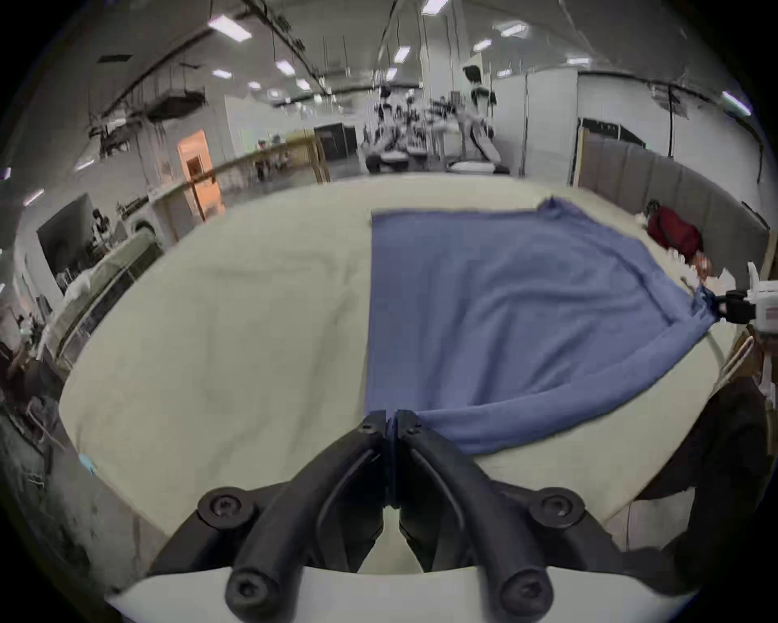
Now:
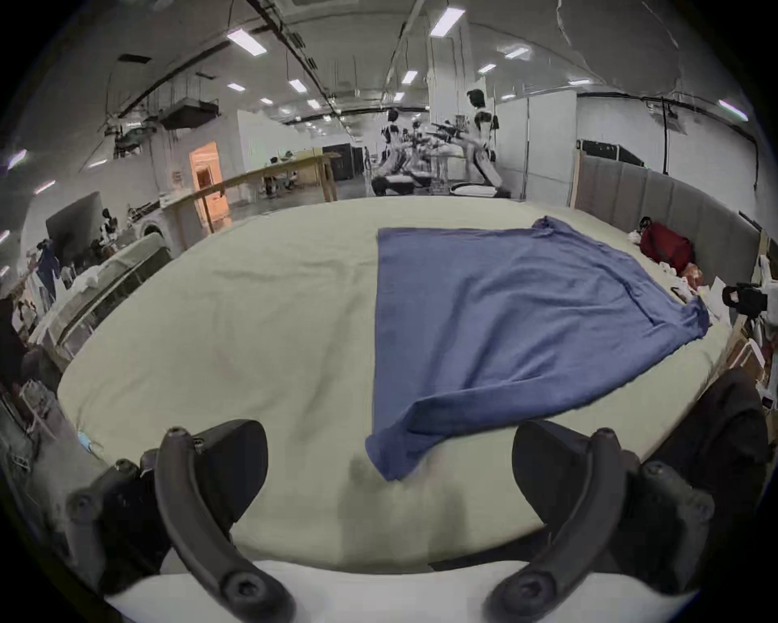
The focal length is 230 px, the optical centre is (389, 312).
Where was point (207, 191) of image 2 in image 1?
[197, 180]
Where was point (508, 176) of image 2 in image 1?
[507, 152]
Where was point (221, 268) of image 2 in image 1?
[210, 265]
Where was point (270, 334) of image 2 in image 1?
[261, 342]
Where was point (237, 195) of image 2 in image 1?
[228, 181]
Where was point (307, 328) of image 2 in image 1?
[298, 334]
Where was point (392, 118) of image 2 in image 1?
[384, 95]
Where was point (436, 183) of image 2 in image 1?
[432, 159]
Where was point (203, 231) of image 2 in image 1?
[194, 221]
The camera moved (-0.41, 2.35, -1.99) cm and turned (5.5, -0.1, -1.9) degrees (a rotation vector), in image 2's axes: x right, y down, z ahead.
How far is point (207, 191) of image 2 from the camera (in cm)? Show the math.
Same point in image 1: (197, 180)
Lens distortion: too large to triangulate
Estimated depth ≈ 138.9 cm
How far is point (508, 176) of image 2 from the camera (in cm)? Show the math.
Same point in image 1: (507, 152)
Lens distortion: too large to triangulate
Estimated depth ≈ 308.4 cm
